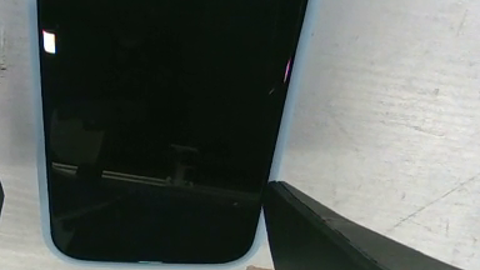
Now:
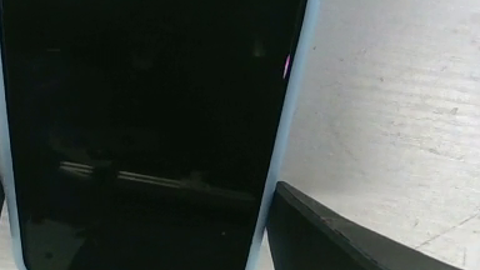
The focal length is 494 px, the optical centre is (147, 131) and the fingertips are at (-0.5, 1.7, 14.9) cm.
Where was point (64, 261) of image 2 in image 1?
[86, 234]
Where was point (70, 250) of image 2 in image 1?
[91, 223]
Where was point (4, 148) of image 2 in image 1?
[33, 126]
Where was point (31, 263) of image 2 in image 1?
[56, 236]
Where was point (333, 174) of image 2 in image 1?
[330, 151]
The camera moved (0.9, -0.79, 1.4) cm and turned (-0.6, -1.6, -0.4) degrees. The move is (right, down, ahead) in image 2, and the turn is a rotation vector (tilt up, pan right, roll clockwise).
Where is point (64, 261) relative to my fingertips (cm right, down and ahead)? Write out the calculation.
Same point in image 1: (86, 234)
Lens distortion: small
Without the rotation = (86, 234) rotated by (0.6, 1.6, 0.4) degrees = (99, 228)
Parallax in x = 99 - 64 = 35 px
Pixels from centre = 99 - 147 = -48 px
Depth = (focal length * move right - pixels from centre * move ahead) / parallax = (494 * 0.9 - (-48) * 1.4) / 35 = (444.6 - (-67.2)) / 35 = 511.8 / 35 = 14.6 cm
Right of the camera = (x - centre x) * depth / focal length = (64 - 147) * 14.6 / 494 = -2.5 cm
Down from the camera = (y - centre y) * depth / focal length = (261 - 131) * 14.6 / 494 = 3.8 cm
Offset = (right, down, depth) - fingertips = (-2.5, 3.8, 14.6) - (-0.5, 1.7, 14.9) = (-2.0, 2.1, -0.3) cm
Would closing now pinch that exact spot? maybe
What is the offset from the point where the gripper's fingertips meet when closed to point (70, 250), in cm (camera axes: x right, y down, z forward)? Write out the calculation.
Same point in image 1: (91, 223)
Lens distortion: small
Without the rotation = (91, 223) rotated by (0.6, 1.6, 0.4) degrees = (104, 217)
Parallax in x = 104 - 70 = 34 px
Pixels from centre = 104 - 147 = -43 px
Depth = (focal length * move right - pixels from centre * move ahead) / parallax = (494 * 0.9 - (-43) * 1.4) / 34 = (444.6 - (-60.2)) / 34 = 504.8 / 34 = 14.8 cm
Right of the camera = (x - centre x) * depth / focal length = (70 - 147) * 14.8 / 494 = -2.3 cm
Down from the camera = (y - centre y) * depth / focal length = (250 - 131) * 14.8 / 494 = 3.6 cm
Offset = (right, down, depth) - fingertips = (-2.3, 3.6, 14.8) - (-0.5, 1.7, 14.9) = (-1.8, 1.9, -0.1) cm
Would closing now pinch that exact spot? maybe
